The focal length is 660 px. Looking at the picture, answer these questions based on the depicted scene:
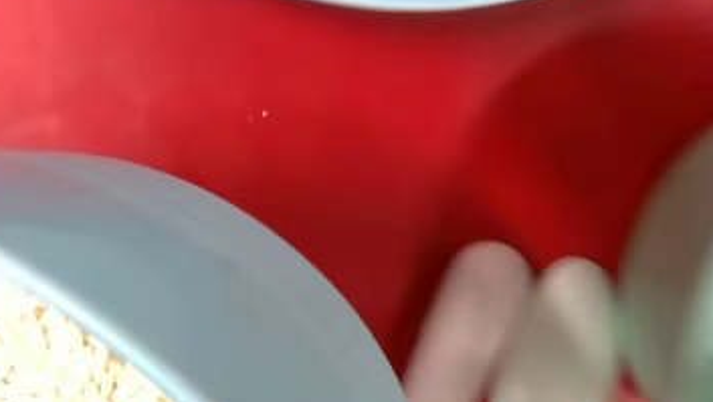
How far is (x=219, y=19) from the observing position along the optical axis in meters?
0.14

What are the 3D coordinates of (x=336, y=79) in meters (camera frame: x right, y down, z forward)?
(-0.004, -0.025, 0.140)

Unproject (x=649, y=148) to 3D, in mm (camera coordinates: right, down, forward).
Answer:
(69, -13, 150)

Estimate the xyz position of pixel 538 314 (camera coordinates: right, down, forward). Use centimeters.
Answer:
(4.4, 2.8, 15.5)

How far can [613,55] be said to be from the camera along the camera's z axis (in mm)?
145

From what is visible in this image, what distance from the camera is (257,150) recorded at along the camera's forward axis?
0.462 feet

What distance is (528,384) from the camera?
0.16 m

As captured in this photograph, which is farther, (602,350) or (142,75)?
(602,350)

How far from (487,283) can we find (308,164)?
50mm

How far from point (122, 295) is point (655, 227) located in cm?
12.7

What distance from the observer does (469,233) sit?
0.15 m

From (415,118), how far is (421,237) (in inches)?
1.05

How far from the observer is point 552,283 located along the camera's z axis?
154 millimetres

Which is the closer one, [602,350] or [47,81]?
[47,81]

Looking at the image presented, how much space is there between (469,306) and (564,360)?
0.03 meters

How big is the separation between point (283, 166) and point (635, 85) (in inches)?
3.21

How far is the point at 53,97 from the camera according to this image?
134mm

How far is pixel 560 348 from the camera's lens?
15.7 cm

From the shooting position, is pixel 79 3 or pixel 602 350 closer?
pixel 79 3

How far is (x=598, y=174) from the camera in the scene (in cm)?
15.0

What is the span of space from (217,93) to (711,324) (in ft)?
0.43
